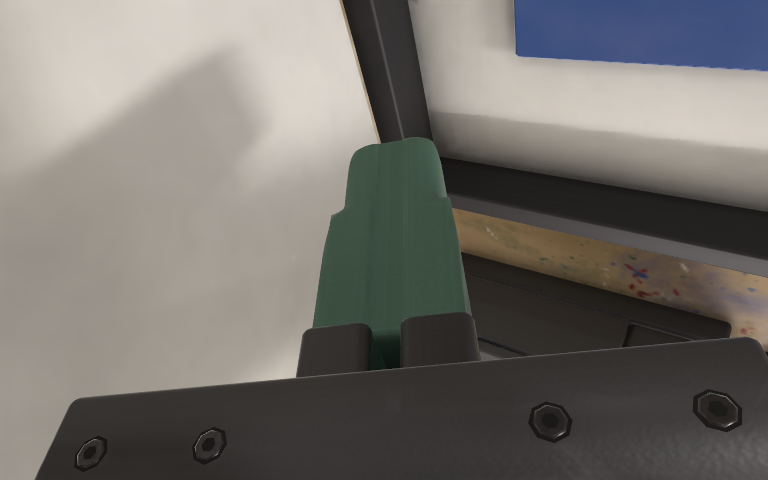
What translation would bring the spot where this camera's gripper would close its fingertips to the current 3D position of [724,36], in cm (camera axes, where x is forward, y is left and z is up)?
(8.4, -13.7, 7.5)

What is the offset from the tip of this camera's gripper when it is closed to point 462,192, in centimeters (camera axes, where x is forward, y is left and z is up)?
(20.4, -4.5, 2.1)

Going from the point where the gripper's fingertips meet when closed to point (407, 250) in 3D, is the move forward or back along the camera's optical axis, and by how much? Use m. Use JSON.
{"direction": "back", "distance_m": 0.039}

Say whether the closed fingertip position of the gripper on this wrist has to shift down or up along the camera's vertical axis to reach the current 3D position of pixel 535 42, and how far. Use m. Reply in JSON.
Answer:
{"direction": "up", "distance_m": 0.090}

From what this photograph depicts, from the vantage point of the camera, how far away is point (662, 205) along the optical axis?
0.29 meters

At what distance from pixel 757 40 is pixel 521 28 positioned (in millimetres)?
99

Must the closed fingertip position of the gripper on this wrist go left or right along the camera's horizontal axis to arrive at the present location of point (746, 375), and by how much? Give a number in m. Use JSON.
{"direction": "right", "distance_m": 0.035}

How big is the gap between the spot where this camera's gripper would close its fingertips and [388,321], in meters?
0.05

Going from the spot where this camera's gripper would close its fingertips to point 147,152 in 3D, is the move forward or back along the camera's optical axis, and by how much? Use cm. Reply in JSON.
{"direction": "forward", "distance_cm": 4.1}

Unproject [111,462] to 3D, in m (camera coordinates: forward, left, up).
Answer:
(0.069, 0.037, -0.030)

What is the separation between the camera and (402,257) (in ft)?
0.30

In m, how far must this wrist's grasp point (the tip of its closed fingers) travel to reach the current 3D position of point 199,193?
0.10

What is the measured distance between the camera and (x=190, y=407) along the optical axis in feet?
0.23

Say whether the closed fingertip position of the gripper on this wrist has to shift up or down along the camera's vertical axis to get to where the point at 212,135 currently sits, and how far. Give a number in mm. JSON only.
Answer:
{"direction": "up", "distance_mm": 30}

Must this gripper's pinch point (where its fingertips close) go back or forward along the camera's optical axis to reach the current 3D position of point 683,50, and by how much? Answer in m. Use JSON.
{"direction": "forward", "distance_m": 0.096}

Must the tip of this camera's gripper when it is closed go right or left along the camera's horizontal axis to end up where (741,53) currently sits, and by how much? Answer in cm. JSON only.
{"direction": "right", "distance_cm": 14.5}

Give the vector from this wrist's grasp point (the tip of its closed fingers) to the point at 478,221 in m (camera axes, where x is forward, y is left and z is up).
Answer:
(0.407, -0.094, 0.009)

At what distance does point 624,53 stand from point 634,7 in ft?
0.07

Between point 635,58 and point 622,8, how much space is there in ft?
0.08

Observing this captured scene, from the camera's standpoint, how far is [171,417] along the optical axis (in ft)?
0.23
